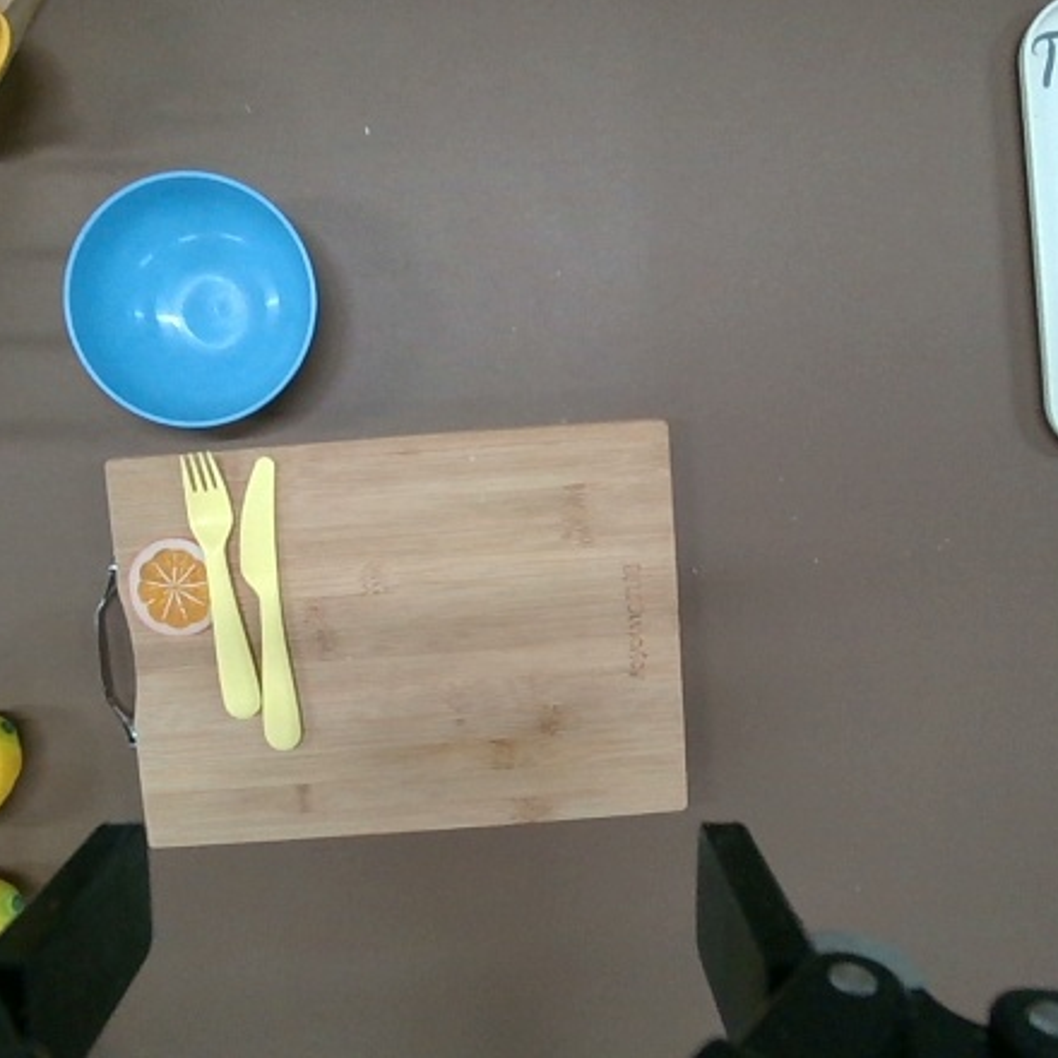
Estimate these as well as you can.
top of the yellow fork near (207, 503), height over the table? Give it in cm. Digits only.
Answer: 1.9
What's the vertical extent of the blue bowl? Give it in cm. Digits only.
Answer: 4.7
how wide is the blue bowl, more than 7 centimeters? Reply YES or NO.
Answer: YES
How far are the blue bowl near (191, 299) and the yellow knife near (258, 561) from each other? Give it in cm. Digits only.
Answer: 15.6
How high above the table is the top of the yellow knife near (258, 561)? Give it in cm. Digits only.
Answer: 1.7
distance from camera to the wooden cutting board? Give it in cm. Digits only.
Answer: 55.2
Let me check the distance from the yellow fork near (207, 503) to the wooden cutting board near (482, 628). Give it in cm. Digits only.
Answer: 17.5
